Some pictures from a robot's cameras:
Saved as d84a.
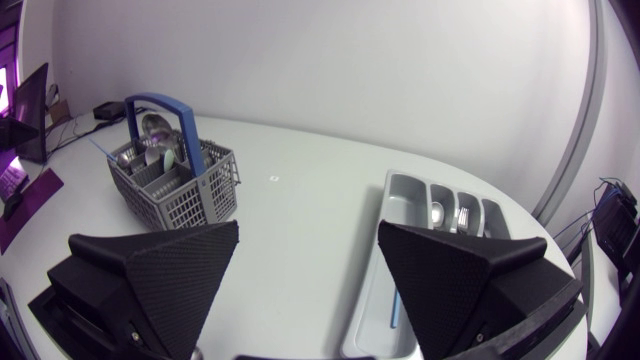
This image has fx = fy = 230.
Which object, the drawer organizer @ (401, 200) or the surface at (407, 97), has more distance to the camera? The more distant is the surface at (407, 97).
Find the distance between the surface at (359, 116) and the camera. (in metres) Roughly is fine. I'd say 0.66 metres.
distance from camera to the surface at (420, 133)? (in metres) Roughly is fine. The camera is 0.63 metres from the surface at (420, 133).
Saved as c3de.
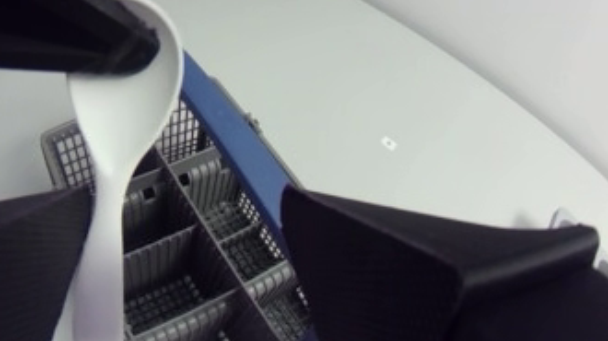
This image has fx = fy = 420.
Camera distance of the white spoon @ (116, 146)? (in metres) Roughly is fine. Close to 0.09 metres.
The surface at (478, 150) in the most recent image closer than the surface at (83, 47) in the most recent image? no
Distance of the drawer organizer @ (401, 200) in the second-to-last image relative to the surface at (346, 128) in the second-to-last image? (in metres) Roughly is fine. roughly 0.31 metres
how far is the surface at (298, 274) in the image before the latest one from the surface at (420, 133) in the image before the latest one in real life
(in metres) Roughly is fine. About 0.55 metres, straight-line.
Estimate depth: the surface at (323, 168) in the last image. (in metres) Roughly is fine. The depth is 0.46 metres.
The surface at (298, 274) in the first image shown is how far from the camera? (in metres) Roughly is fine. I'd estimate 0.30 metres.
